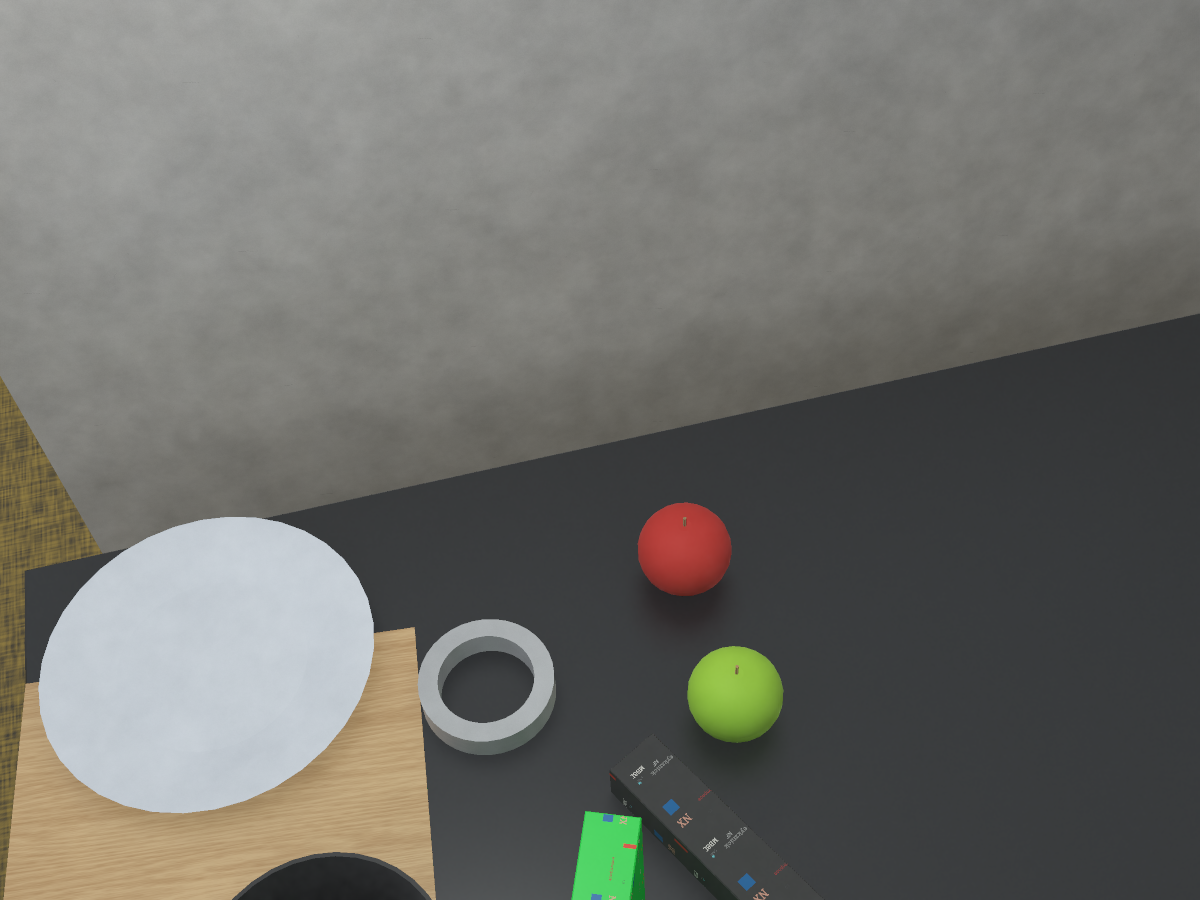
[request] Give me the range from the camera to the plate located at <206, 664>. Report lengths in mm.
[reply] 1187 millimetres.
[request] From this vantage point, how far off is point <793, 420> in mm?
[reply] 1318 millimetres.
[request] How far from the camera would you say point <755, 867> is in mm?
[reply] 1031 millimetres.
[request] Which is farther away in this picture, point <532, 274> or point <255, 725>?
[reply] Point <532, 274>.
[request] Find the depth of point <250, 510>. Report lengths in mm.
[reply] 1593 millimetres.
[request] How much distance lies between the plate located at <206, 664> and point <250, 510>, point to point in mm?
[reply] 424 millimetres.
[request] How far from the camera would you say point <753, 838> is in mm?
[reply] 1044 millimetres.
